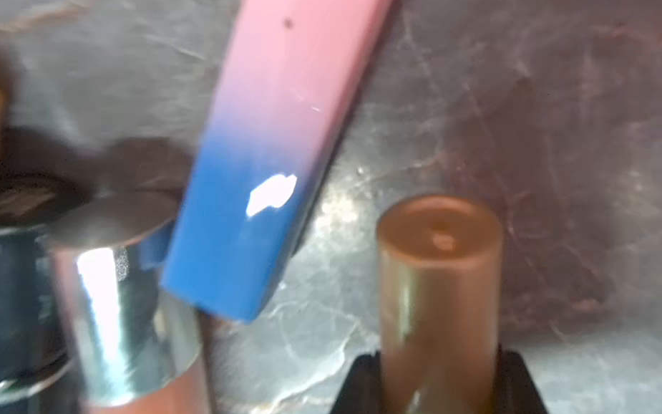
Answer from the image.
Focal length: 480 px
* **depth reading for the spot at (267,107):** 0.082 m
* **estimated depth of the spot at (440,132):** 0.095 m
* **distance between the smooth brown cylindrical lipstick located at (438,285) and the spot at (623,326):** 0.058 m
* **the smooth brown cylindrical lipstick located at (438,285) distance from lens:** 0.073 m
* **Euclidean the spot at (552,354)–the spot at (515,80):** 0.060 m
